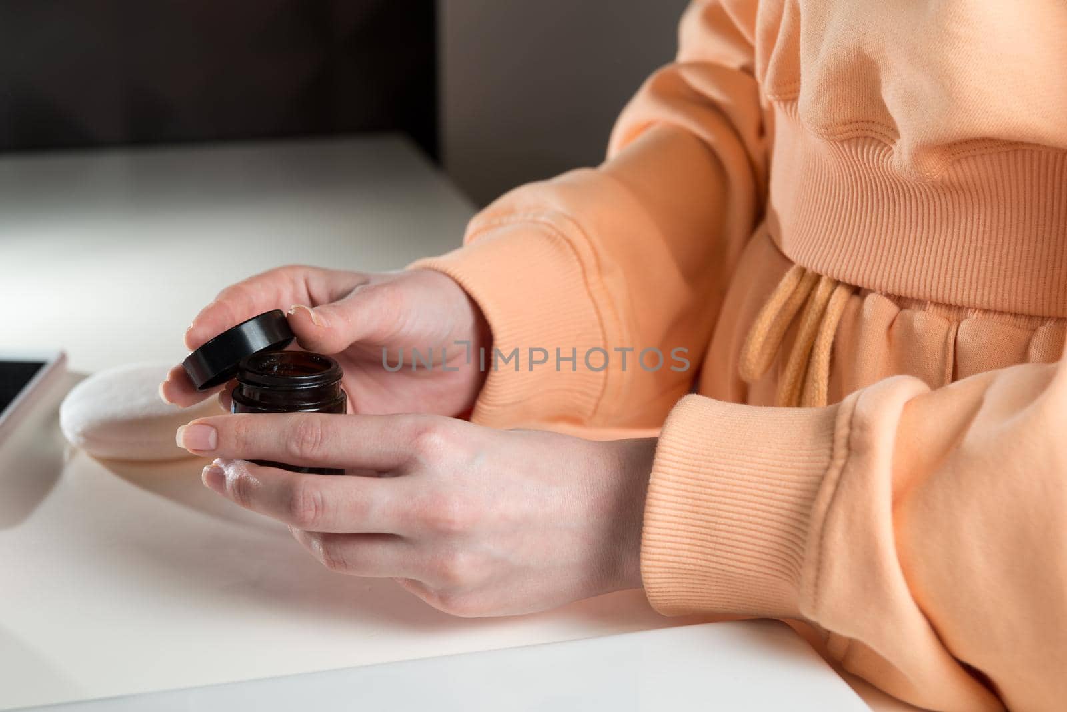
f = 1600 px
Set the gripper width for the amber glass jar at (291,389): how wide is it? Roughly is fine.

4 centimeters

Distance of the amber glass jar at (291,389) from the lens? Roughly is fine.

I'd say 58 centimeters.

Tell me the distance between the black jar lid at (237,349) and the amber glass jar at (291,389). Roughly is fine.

They're about 3 centimeters apart.

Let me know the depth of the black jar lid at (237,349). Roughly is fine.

The black jar lid at (237,349) sits about 59 centimeters away.

